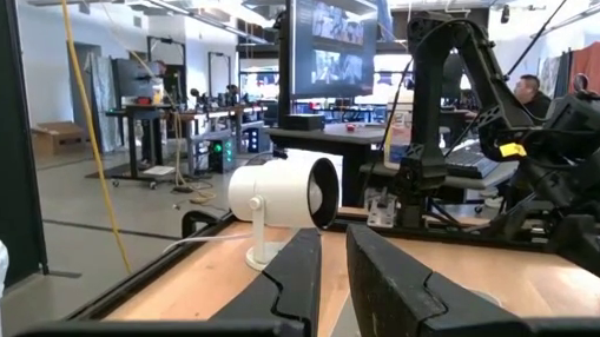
What's nearer the camera in this picture, the spot at 53,268 or the spot at 312,101?
spot at 312,101
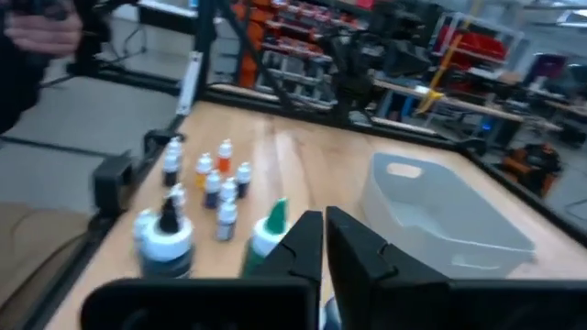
What's nearer the camera in this picture, the spot at 459,148 or the spot at 157,48?
spot at 459,148
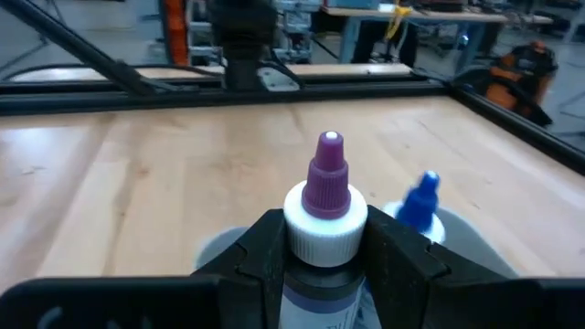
What's nearer the camera in this picture, the spot at 102,166 or the spot at 339,257?
spot at 339,257
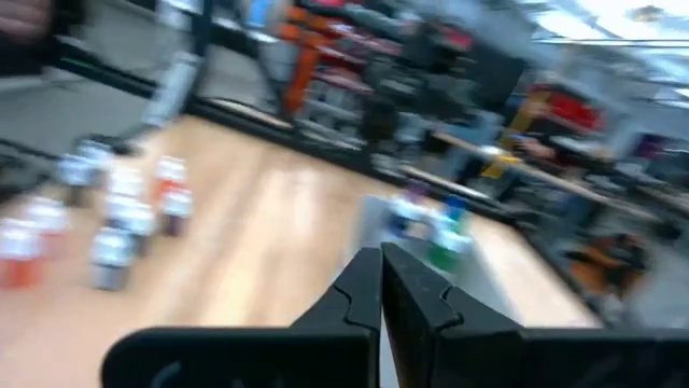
What's nearer the camera in this picture, the spot at 340,28 or the spot at 257,235?
spot at 257,235
